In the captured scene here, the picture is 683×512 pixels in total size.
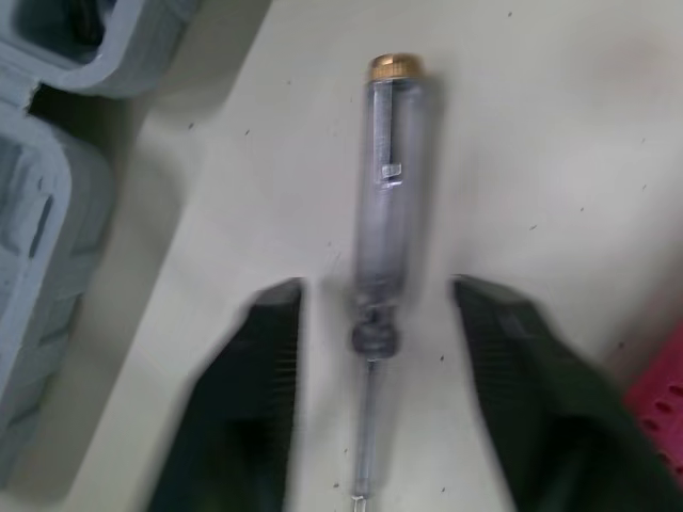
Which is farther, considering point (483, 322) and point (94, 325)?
point (94, 325)

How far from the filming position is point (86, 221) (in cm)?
9.7

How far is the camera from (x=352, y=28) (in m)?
0.095

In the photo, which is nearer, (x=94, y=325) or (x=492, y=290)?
(x=492, y=290)

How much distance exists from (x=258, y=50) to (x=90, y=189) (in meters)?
0.051

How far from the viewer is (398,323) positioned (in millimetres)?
101

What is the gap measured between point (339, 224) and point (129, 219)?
0.054 meters

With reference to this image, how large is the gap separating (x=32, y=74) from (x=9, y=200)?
0.031 meters

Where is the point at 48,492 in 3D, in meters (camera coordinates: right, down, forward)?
(-0.085, 0.068, 0.119)

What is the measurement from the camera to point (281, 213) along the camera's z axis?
103 mm

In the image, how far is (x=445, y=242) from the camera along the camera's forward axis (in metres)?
0.097

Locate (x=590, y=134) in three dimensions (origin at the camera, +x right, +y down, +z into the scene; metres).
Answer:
(0.054, -0.026, 0.089)

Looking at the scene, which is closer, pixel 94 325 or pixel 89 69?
pixel 89 69

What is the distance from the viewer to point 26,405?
106 millimetres

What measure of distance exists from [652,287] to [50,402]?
15.7 centimetres

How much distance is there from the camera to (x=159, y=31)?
0.293 ft

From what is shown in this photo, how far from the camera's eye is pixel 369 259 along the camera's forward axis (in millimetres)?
91

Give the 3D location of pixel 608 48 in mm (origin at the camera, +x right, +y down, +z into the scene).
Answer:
(56, -44, 87)

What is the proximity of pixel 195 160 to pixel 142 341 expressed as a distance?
50mm

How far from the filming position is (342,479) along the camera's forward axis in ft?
0.351
